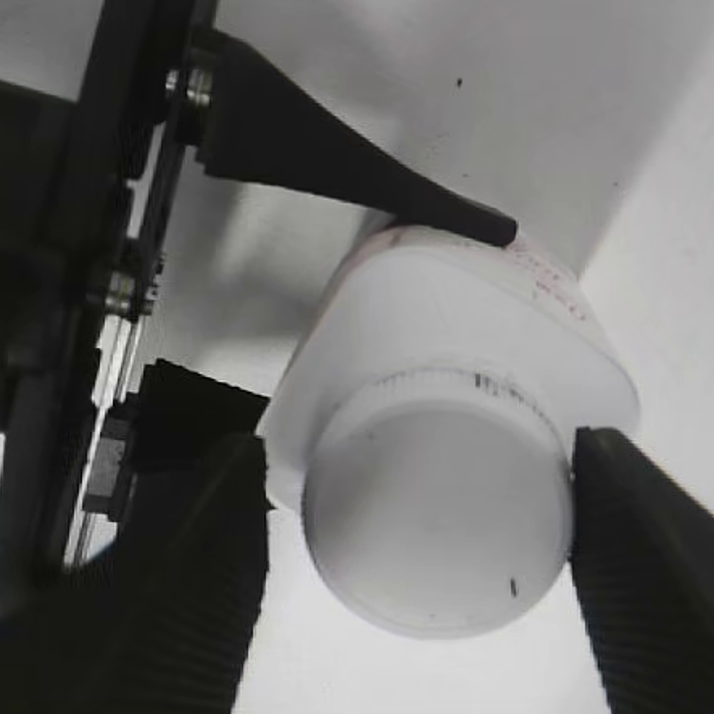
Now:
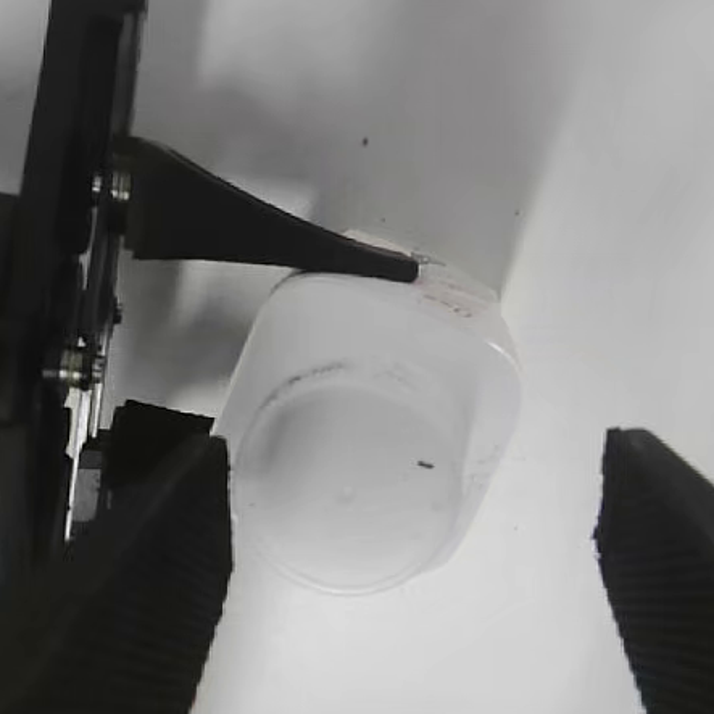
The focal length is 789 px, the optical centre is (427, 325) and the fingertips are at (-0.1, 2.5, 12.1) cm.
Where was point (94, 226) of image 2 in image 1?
[156, 144]
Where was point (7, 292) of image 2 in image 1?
[50, 216]
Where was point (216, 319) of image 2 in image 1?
[267, 270]
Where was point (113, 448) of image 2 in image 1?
[140, 417]
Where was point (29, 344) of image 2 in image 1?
[69, 278]
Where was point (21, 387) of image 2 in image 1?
[54, 330]
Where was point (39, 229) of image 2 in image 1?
[97, 135]
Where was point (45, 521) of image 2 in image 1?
[59, 477]
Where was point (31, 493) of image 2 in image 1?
[49, 449]
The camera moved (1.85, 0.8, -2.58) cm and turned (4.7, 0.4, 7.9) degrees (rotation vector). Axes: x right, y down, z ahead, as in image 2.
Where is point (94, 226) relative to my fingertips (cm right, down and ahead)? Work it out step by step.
Match in image 1: (156, 144)
Lens distortion: small
Without the rotation = (156, 144) rotated by (-4.7, -0.4, -7.9) degrees = (136, 249)
Shift in x = 136 − 94 = 42 px
Pixels from centre = 136 − 427 = -291 px
Depth = (focal length × move right − pixels from centre × move ahead) / shift = (789 × 1.85 − (-291) × (-2.58)) / 42 = (1459.65 − 750.78) / 42 = 708.87 / 42 = 16.9 cm
Right of the camera = (x − centre x) × depth / focal length = (94 − 427) × 16.9 / 789 = -7.1 cm
Down from the camera = (y − centre y) × depth / focal length = (226 − 325) × 16.9 / 789 = -2.1 cm
From the fingertips = (right, down, depth) − fingertips = (-7.1, -2.1, 16.9) − (-0.1, 2.5, 12.1) = (-7.0, -4.6, 4.8) cm
Would the fingertips close on that exact spot? no
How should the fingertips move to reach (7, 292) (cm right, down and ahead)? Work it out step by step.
Match in image 1: (50, 216)
Lens distortion: small
Without the rotation = (50, 216) rotated by (-4.7, -0.4, -7.9) degrees = (38, 334)
Shift in y = 334 − 292 = 42 px
Pixels from centre = 334 − 325 = 9 px
Depth = (focal length × move down − pixels from centre × move ahead) / shift = (789 × 0.8 − 9 × (-2.58)) / 42 = (631.2 − (-23.22)) / 42 = 654.42 / 42 = 15.6 cm
Right of the camera = (x − centre x) × depth / focal length = (7 − 427) × 15.6 / 789 = -8.3 cm
Down from the camera = (y − centre y) × depth / focal length = (292 − 325) × 15.6 / 789 = -0.7 cm
From the fingertips = (right, down, depth) − fingertips = (-8.3, -0.7, 15.6) − (-0.1, 2.5, 12.1) = (-8.2, -3.2, 3.5) cm
Would the fingertips close on that exact spot? no
